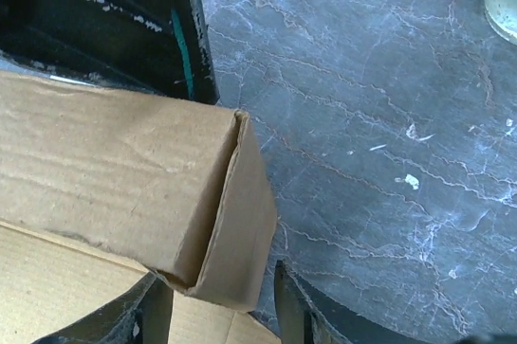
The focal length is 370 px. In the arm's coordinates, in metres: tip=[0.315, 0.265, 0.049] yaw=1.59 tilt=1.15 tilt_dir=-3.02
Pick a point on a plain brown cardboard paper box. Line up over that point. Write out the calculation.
Plain brown cardboard paper box: pixel (152, 179)
Spot straight below the gripper: (222, 272)
Error right in the image ≈ -0.006 m
Error up in the image ≈ 0.017 m
Image right, in the arm's axes = (cos(yaw), sin(yaw)) = (cos(1.59), sin(1.59)) = (-0.019, 1.000)
Image up, in the arm's axes = (-sin(yaw), cos(yaw)) = (-1.000, -0.019)
Move = error right × image right + error up × image up = -0.006 × (-0.019, 1.000) + 0.017 × (-1.000, -0.019) = (-0.017, -0.006) m
Goal = tip + move = (0.315, 0.265) + (-0.017, -0.006) = (0.298, 0.259) m
Length of the move = √((-0.017)² + (-0.006)²) = 0.018 m
Lined up before moving (within 0.02 m)? 0.018 < 0.02, so yes
